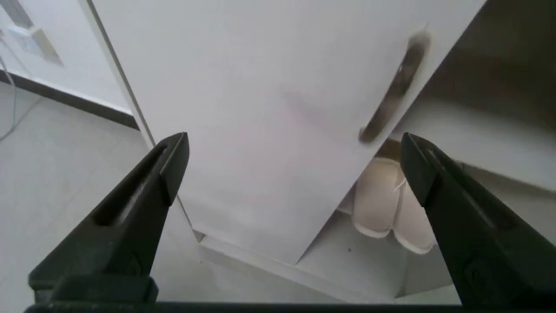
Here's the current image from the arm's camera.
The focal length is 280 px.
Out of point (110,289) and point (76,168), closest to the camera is point (110,289).
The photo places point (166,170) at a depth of 0.11 meters.
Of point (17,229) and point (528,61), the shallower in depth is point (528,61).
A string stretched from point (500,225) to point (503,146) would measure 0.37 meters.
